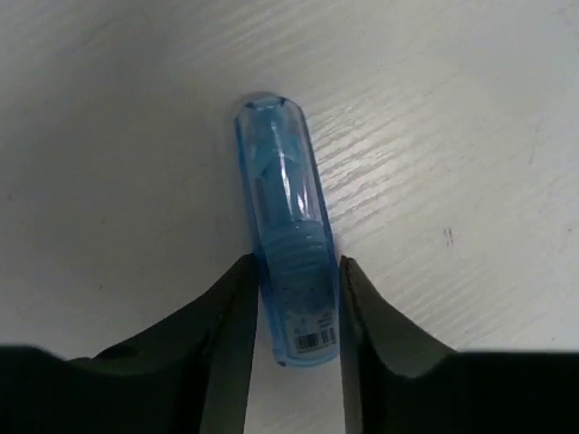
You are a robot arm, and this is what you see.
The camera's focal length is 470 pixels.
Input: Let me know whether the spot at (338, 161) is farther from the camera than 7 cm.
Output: Yes.
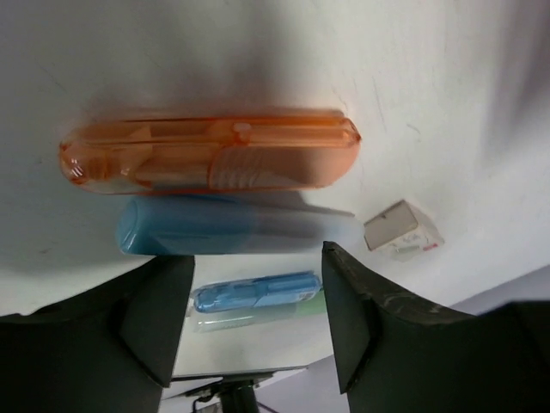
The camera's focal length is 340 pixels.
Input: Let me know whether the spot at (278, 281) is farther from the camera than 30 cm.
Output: No.
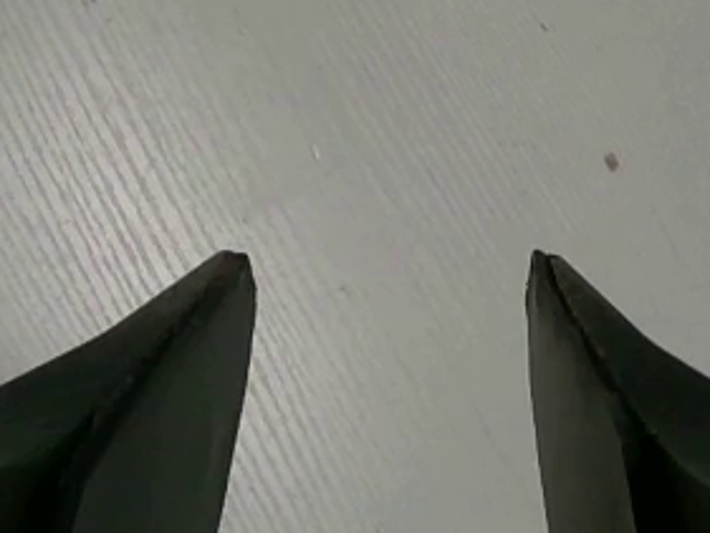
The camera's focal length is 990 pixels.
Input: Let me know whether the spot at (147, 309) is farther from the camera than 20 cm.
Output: No.
